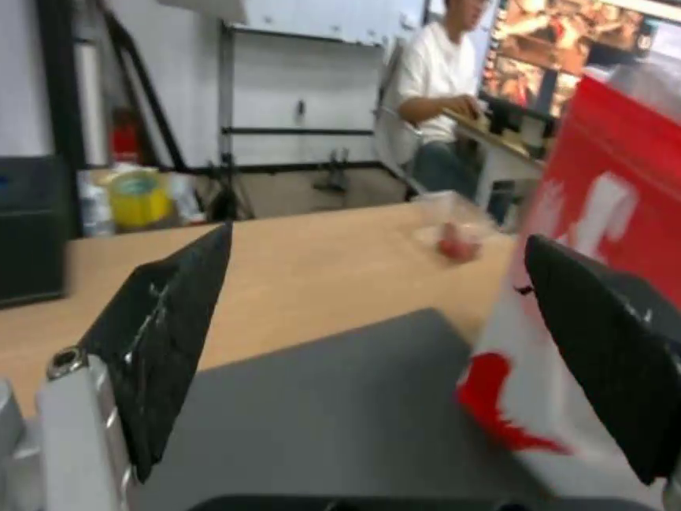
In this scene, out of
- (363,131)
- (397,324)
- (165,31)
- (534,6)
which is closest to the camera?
(397,324)

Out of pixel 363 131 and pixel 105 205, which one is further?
pixel 363 131

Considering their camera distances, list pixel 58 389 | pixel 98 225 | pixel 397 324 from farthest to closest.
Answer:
pixel 98 225 → pixel 397 324 → pixel 58 389

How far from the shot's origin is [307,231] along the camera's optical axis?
0.684m

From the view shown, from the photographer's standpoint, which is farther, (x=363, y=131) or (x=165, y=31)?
(x=363, y=131)

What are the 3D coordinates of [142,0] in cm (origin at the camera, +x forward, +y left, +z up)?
(237.3, 123.6, 119.3)

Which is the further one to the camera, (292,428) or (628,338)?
(292,428)

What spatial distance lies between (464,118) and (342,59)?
1.730 meters

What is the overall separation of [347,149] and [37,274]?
3.102 meters

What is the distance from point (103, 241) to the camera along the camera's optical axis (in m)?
0.562

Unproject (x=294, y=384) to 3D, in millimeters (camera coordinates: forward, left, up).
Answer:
(418, 49, -105)

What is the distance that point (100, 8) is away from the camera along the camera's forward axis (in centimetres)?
213.1

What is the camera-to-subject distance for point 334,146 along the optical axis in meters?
3.354

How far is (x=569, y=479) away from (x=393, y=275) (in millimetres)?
336

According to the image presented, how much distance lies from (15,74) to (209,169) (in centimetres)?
228.8

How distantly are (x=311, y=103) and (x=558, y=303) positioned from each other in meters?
3.199

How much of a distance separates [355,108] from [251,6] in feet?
3.821

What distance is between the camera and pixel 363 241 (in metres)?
0.694

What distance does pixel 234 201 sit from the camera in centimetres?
223.9

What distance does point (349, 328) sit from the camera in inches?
19.94

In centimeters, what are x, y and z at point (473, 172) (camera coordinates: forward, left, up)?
(186.4, -65.1, 30.8)

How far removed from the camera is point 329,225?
72.0cm

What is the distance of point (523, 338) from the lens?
35.0 centimetres
